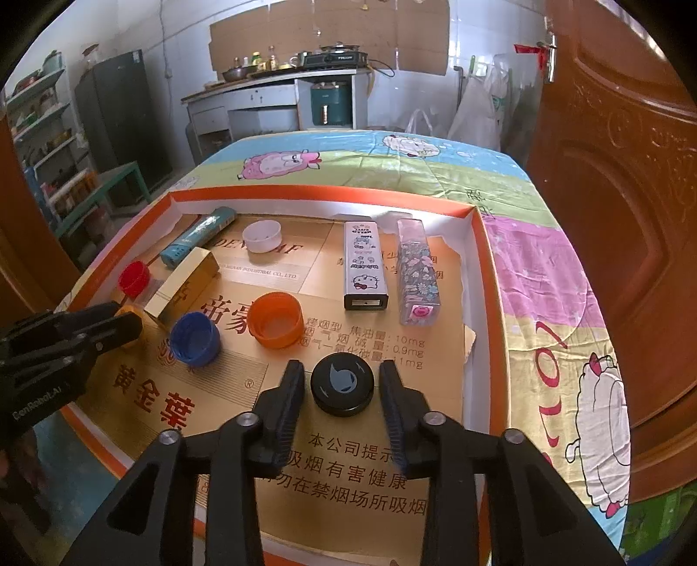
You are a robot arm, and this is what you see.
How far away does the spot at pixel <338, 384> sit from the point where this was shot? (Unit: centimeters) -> Approximately 11.5 centimeters.
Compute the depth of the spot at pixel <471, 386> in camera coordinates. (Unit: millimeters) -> Its depth is about 122 millimeters.
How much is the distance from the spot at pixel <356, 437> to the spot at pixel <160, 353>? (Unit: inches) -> About 5.1 inches, straight-line.
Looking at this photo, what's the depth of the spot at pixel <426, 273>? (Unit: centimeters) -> That's 14.8 centimeters.
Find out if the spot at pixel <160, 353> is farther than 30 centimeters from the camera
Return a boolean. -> false
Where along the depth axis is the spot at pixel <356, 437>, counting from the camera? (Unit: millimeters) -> Depth: 112 millimeters.
